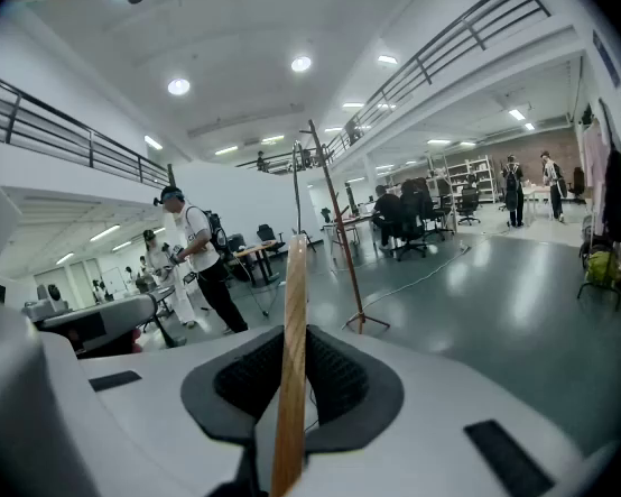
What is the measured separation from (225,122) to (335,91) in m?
4.803

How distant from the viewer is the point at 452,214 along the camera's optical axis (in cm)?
348.9

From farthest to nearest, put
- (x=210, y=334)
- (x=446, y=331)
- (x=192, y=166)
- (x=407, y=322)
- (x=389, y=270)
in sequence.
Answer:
(x=192, y=166)
(x=389, y=270)
(x=210, y=334)
(x=407, y=322)
(x=446, y=331)

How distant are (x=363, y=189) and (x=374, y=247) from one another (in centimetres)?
578.1

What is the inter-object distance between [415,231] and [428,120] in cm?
270.6

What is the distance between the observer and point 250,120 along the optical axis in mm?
6138

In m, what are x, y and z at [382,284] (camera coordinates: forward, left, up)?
(2.187, -0.972, -0.483)

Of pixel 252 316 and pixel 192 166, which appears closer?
pixel 252 316

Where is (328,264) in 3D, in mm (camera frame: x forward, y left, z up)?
(3636, -400, -339)

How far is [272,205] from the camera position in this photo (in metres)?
5.219

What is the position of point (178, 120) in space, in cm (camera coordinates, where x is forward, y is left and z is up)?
(442.1, 499.2, 492.1)

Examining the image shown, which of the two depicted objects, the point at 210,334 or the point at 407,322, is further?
the point at 210,334

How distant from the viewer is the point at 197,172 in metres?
4.162

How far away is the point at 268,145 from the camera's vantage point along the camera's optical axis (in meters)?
8.411

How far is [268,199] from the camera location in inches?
202.62

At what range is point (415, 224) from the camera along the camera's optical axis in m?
2.469

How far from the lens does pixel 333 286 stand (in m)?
2.557

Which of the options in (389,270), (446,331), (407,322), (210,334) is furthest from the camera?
(389,270)

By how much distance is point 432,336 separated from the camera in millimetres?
1138

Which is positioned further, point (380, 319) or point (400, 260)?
point (400, 260)

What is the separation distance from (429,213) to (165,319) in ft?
19.396

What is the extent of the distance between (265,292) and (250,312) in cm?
61.8

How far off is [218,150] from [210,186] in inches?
193.16
